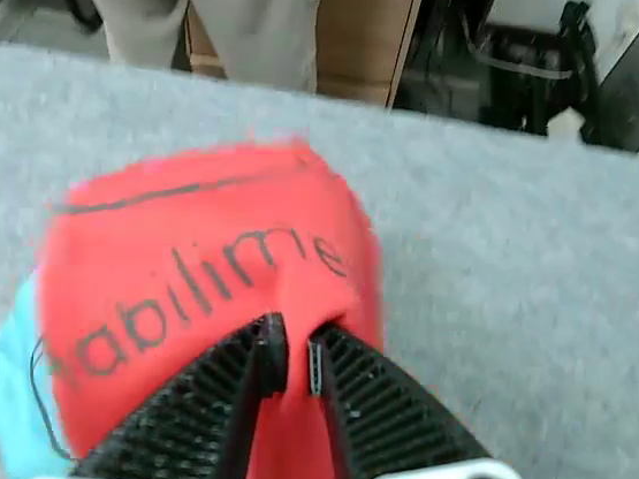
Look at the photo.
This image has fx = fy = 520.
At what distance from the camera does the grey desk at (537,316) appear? 38.3 cm
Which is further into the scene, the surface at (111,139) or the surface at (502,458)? The surface at (111,139)
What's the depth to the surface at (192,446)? 8.6 cm
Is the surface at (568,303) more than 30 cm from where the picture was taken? Yes
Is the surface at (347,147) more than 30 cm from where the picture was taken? Yes
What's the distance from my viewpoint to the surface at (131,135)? 48.1 cm
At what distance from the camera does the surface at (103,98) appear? 50.8 cm
